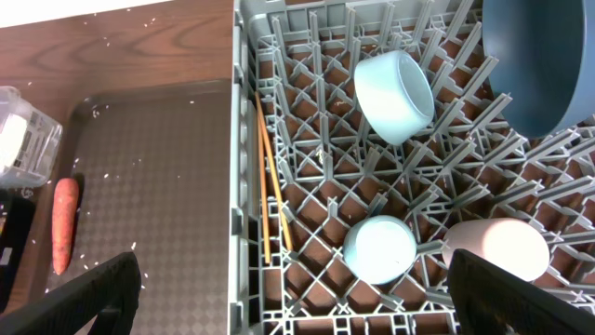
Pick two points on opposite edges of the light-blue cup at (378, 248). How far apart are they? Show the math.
Physical size: about 5.9 cm
Edge pixels: (364, 221), (395, 278)
Size in the image = sqrt((395 - 364)^2 + (278 - 221)^2) = 65 px
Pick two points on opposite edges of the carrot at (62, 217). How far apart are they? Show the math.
Physical size: about 13.4 cm
Edge pixels: (56, 272), (68, 177)
Size in the image = sqrt((68 - 56)^2 + (272 - 177)^2) = 96 px
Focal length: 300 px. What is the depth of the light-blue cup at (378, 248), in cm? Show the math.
Depth = focal length * physical size / size in the image = 300 * 5.9 / 65 = 27.2 cm
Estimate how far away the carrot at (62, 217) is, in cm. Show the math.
Depth = focal length * physical size / size in the image = 300 * 13.4 / 96 = 41.9 cm
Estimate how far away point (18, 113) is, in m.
0.425
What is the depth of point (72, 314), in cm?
6.5
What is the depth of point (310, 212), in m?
0.410
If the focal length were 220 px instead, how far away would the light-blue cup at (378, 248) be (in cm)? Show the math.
Depth = focal length * physical size / size in the image = 220 * 5.9 / 65 = 20.0 cm
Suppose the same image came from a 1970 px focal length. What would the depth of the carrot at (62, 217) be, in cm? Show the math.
Depth = focal length * physical size / size in the image = 1970 * 13.4 / 96 = 275.0 cm
